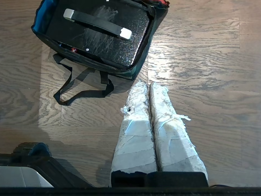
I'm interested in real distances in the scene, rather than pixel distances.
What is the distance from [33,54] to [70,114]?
9.74 inches

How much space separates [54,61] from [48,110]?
0.172 m

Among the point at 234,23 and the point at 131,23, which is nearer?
the point at 131,23

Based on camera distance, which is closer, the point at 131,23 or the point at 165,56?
the point at 131,23

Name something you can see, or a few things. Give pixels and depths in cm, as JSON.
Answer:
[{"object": "bag", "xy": [80, 58], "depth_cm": 44.8}, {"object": "case", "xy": [121, 49], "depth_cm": 45.5}]

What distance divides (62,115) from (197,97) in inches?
17.98

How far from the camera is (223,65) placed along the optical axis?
0.575 meters

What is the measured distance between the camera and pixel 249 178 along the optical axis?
1.802 ft

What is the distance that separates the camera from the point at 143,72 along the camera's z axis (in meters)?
0.587

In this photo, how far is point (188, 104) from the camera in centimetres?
57.1

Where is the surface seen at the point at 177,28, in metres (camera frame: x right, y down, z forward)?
(0.161, -0.239, 0.593)

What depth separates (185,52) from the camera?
58.5 centimetres

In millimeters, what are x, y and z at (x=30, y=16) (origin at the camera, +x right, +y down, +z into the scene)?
(-352, -289, 618)

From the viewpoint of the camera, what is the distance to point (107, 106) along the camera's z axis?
1.921ft

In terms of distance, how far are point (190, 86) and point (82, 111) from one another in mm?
370

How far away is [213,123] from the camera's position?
0.563 meters

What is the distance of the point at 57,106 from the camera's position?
0.593m
